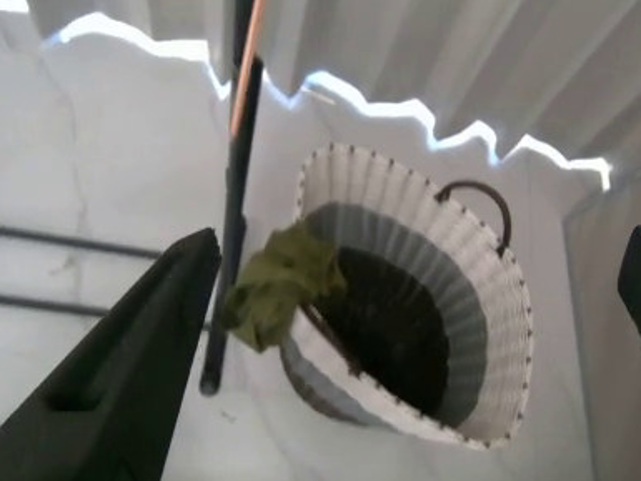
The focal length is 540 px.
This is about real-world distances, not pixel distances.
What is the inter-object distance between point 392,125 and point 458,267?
641 mm

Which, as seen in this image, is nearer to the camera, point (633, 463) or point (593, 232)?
point (633, 463)

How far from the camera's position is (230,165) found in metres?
0.71

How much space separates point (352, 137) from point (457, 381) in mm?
730

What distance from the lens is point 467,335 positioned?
100.5cm

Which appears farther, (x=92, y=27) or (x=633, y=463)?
(x=92, y=27)

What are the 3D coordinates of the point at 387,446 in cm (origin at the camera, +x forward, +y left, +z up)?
(114.6, -14.6, -44.9)

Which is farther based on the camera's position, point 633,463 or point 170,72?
point 170,72

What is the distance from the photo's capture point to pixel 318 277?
72.1 cm

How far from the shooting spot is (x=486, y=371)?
2.980 ft

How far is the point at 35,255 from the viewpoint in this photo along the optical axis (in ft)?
3.86

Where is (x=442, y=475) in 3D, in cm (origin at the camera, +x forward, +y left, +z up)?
(114.0, -26.7, -51.6)

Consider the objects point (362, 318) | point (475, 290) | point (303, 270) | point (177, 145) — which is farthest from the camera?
point (177, 145)

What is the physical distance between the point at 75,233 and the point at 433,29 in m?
0.92

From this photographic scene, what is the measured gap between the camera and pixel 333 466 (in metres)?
1.11

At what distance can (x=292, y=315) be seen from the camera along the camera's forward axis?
30.49 inches

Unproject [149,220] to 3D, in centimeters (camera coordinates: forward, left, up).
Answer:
(125.3, 37.9, 4.4)

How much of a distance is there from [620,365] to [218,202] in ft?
3.36

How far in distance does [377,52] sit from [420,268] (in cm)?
57.6

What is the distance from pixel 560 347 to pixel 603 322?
126 millimetres

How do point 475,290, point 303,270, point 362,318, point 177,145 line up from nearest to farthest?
point 303,270
point 475,290
point 362,318
point 177,145

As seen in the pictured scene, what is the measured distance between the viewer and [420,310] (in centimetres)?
112.9

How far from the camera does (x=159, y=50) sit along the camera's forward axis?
1.44 metres
